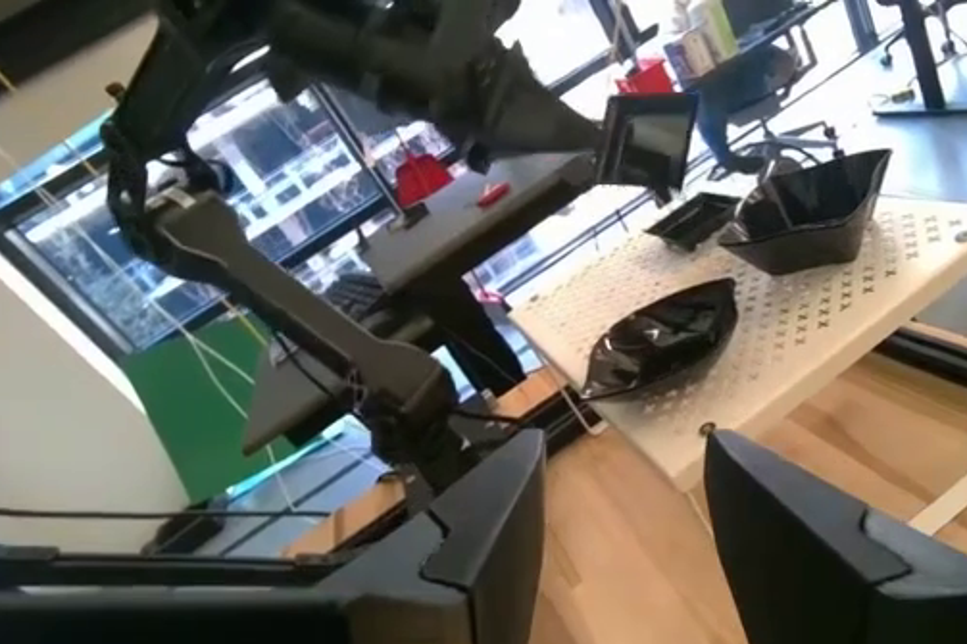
**Question:** Figure out the length of the black dish at <668, 339>. Roughly is fine.
**Answer:** It's 0.1 m long.

**Question:** Need the closer of the black dish at <668, 339> and the stand at <933, 106> to the camera.
**Answer:** The nearer one is the black dish.

